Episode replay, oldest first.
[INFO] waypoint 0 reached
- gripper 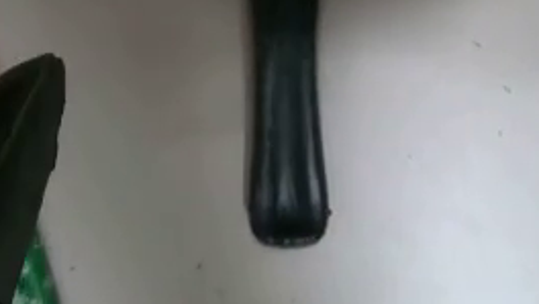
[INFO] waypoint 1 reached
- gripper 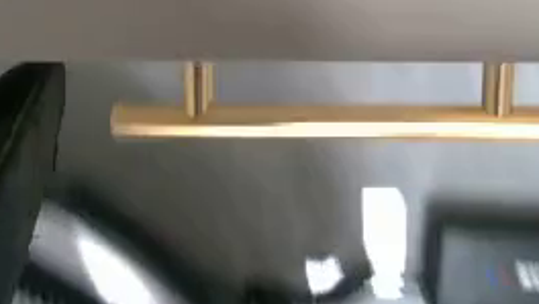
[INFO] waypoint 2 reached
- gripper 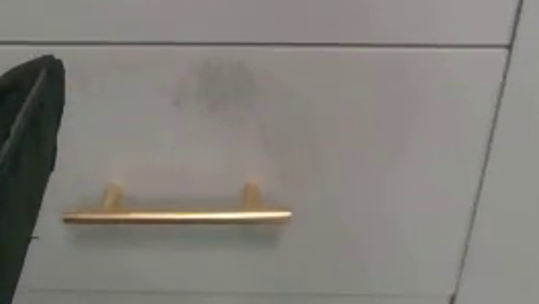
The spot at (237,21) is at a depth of 40.1 cm.
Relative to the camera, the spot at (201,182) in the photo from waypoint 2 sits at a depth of 48.3 cm.
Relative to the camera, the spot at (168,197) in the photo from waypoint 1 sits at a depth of 63.0 cm.
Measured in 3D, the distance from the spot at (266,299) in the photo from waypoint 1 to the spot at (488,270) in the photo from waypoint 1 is 21.3 cm.
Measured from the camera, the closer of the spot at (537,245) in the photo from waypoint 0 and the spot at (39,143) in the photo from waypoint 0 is the spot at (39,143) in the photo from waypoint 0.
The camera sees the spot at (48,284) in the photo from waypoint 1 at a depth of 41.3 cm.
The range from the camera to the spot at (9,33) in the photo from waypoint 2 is 40.2 cm.
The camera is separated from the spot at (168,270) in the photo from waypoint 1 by 43.7 cm.
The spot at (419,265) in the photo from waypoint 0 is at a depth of 19.9 cm.
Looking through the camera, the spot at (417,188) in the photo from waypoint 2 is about 48.9 cm away.
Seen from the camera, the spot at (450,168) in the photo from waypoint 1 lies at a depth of 62.0 cm.
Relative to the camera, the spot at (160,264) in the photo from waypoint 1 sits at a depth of 43.6 cm.
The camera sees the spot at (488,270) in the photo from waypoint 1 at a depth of 64.2 cm.
